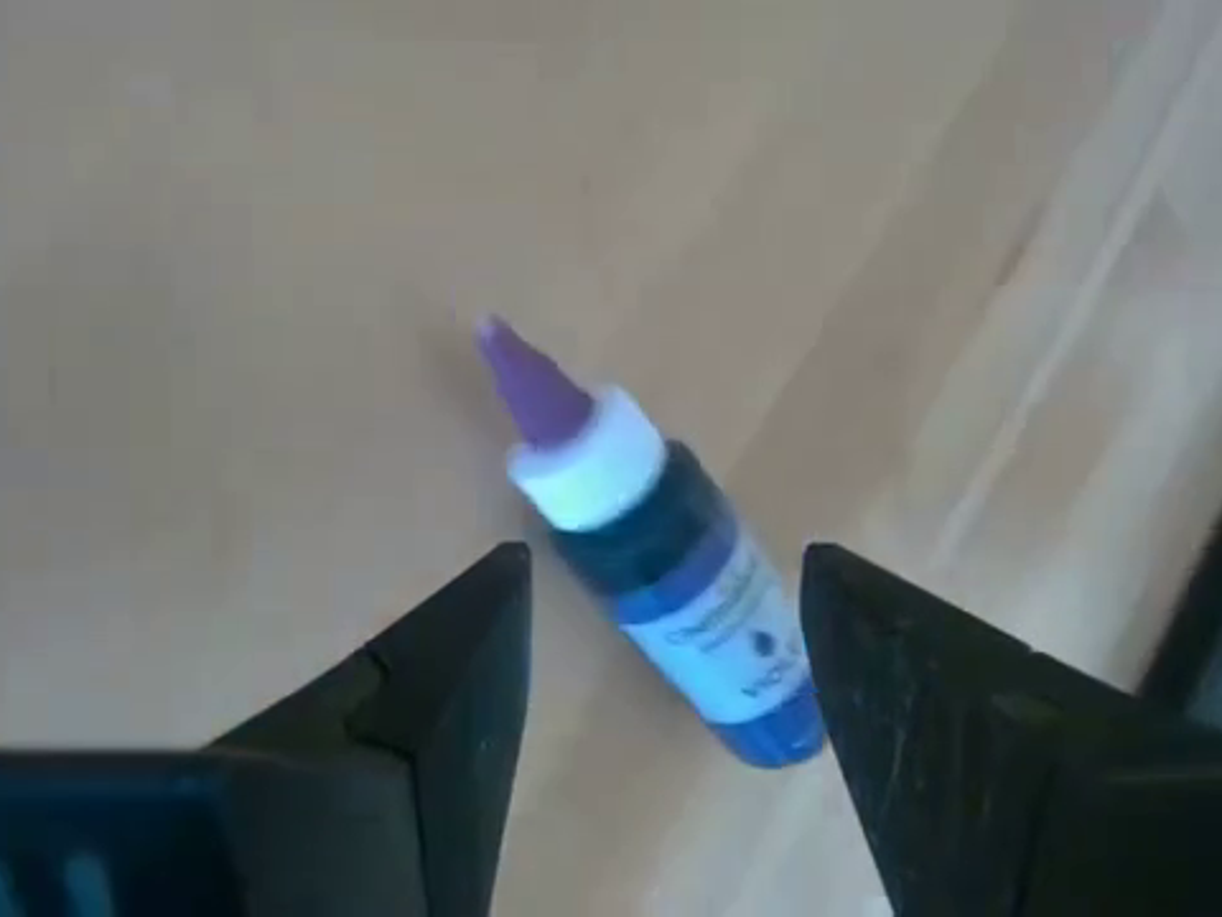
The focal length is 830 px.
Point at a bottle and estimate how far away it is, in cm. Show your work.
Location: (655, 543)
Edge pixels: (589, 585), (714, 484)
Span in the image = √((714 - 589)² + (585 - 484)²) = 161 px
Actual span ≈ 3.3 cm
Distance = focal length · actual span / span in the image = 830 · 3.3 / 161 = 17.0 cm
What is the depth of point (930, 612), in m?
0.083
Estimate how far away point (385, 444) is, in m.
0.159
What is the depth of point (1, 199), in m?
0.122
